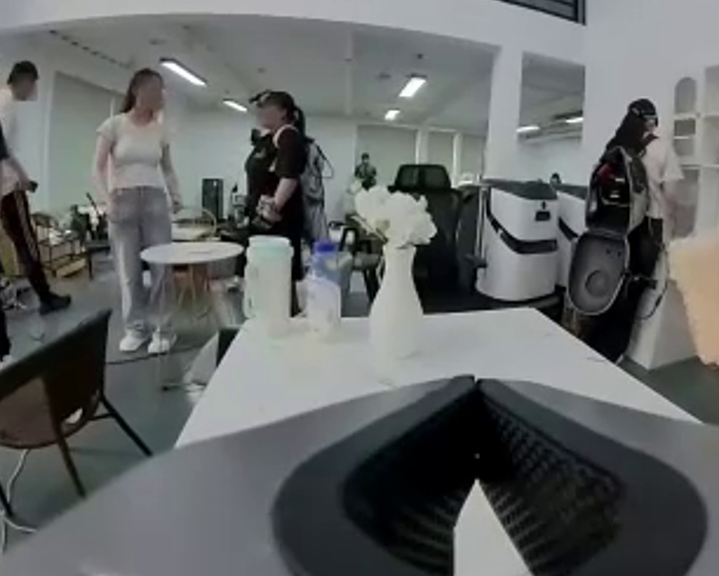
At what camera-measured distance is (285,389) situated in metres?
0.589

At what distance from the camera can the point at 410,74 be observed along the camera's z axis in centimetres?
375.4

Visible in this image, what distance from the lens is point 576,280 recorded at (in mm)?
1675

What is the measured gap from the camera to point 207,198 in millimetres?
5536

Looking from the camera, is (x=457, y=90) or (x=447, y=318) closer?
(x=447, y=318)

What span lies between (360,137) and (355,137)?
0.093 m

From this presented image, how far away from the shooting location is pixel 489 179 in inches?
91.29

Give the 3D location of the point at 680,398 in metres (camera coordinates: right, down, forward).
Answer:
(1.642, 0.710, 1.422)

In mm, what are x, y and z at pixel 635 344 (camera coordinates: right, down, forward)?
(1662, 440, 1798)

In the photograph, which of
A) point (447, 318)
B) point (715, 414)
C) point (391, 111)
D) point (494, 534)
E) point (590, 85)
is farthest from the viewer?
point (391, 111)

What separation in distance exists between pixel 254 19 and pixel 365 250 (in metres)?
2.249

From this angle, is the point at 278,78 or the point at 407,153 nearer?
the point at 278,78

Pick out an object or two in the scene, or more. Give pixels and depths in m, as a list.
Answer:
- sponge [717,285]: 0.131 m

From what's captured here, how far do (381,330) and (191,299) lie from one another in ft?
9.495

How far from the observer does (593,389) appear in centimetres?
50.9

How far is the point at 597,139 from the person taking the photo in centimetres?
249.1

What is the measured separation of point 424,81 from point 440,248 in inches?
112.94

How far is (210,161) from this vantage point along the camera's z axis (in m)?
5.454
